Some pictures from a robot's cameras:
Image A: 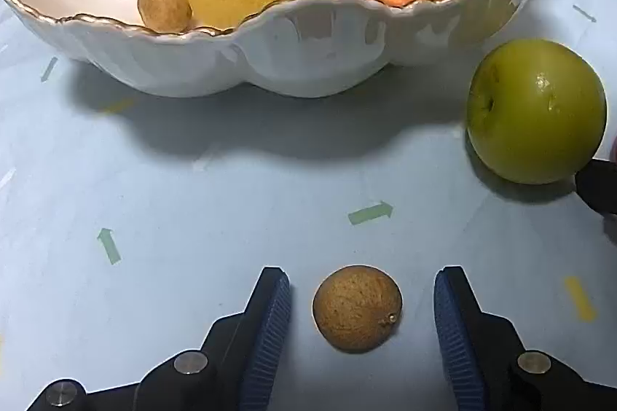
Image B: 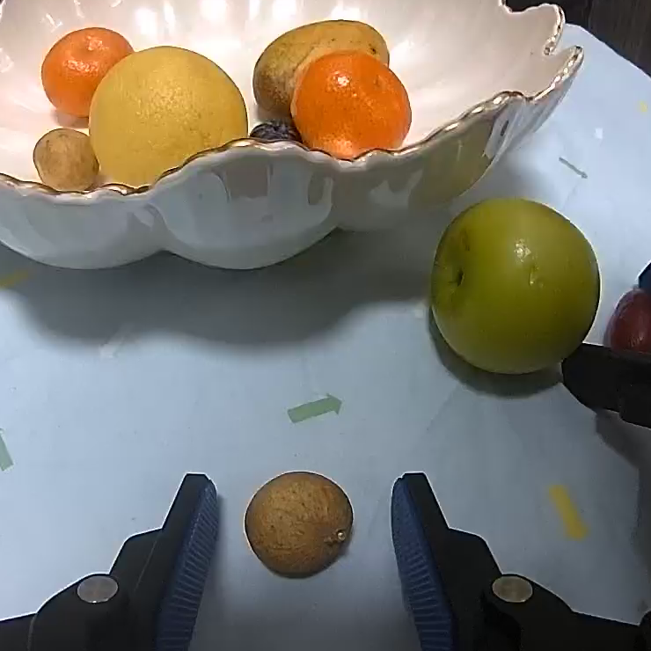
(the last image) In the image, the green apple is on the right.
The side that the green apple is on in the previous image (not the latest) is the right.
